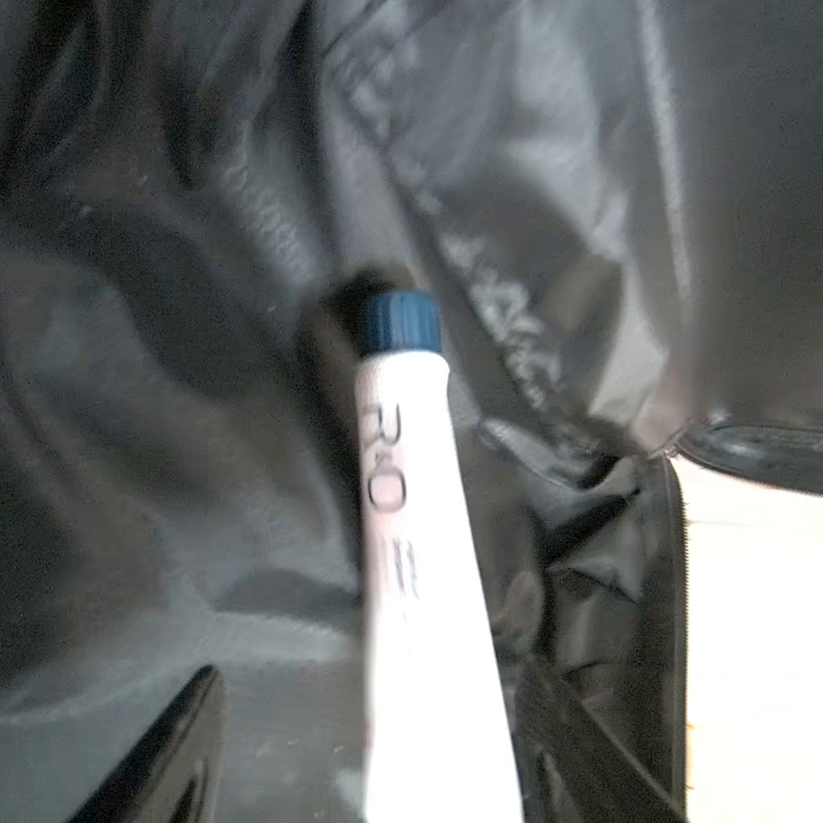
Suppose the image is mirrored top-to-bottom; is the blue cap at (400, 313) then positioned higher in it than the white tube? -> no
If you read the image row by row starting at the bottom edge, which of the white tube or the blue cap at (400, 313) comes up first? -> the white tube
